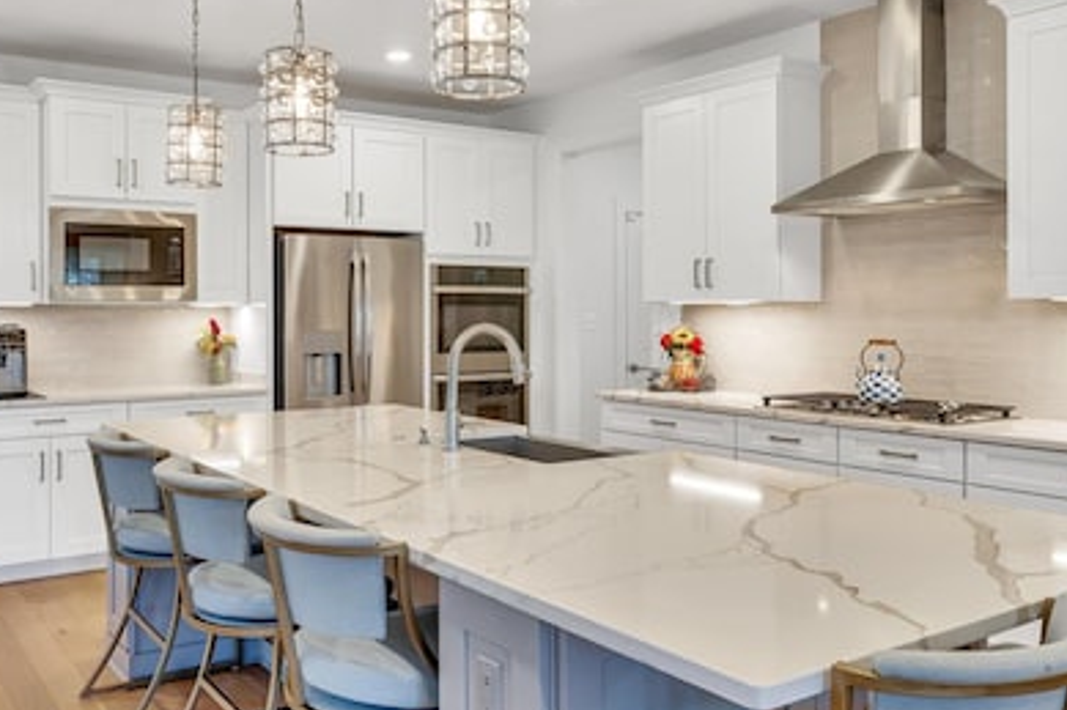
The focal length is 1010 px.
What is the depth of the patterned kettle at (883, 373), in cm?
427.0
